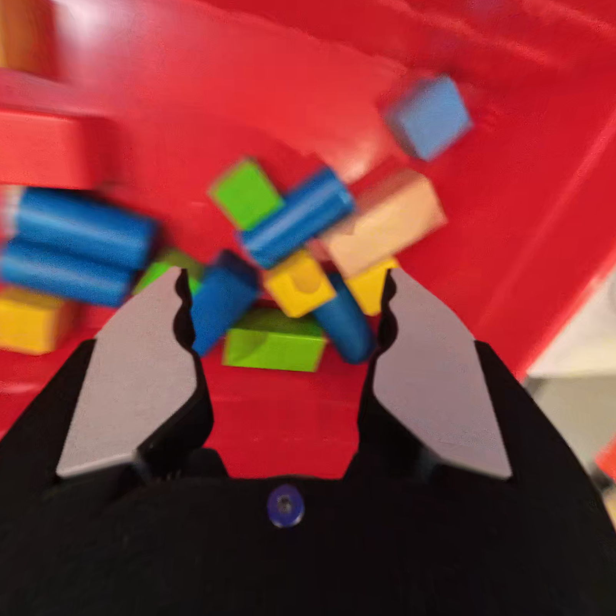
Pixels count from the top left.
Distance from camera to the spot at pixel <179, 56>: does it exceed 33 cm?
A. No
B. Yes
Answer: A. No
